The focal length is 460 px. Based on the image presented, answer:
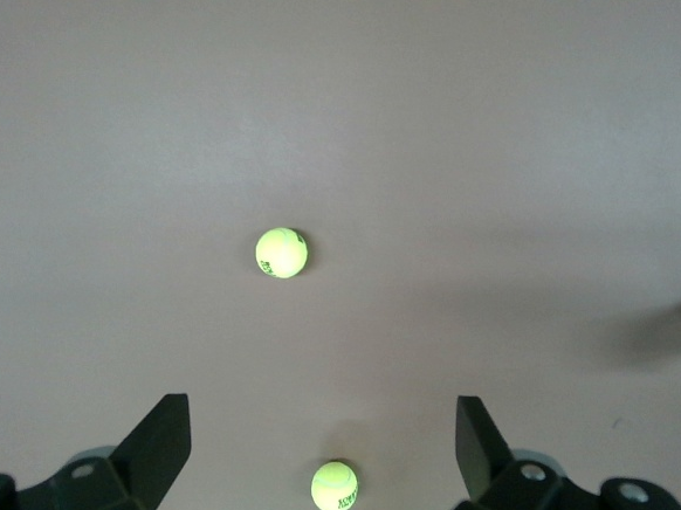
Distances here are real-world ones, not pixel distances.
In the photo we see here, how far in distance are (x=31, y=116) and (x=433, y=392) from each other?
27.71 inches

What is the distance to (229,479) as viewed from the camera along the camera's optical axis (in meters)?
0.719

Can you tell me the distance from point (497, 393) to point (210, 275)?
0.456m

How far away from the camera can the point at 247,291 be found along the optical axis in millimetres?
666

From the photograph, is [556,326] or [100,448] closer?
[556,326]

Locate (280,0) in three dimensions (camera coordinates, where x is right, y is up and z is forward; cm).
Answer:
(-8.0, 33.8, 59.7)

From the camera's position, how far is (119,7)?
0.616 m

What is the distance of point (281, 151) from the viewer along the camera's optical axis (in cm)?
63.0

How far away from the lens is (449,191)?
2.035 feet

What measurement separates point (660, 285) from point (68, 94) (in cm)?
87.3

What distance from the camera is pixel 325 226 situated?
25.27 inches

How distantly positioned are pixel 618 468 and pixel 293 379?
504 millimetres

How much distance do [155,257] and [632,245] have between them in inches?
26.66

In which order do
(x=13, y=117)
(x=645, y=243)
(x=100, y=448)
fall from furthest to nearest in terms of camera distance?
(x=100, y=448) > (x=13, y=117) > (x=645, y=243)

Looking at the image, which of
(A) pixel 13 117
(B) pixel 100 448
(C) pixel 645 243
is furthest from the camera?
(B) pixel 100 448

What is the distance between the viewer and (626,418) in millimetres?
651

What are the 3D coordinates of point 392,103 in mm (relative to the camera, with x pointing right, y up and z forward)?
(70, 204, 607)

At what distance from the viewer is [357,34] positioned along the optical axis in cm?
59.7

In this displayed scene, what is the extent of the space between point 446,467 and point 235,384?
1.130 feet

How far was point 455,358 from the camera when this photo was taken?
2.157ft

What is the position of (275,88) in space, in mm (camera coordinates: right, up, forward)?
(-88, 227, 616)

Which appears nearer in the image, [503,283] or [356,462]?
[503,283]
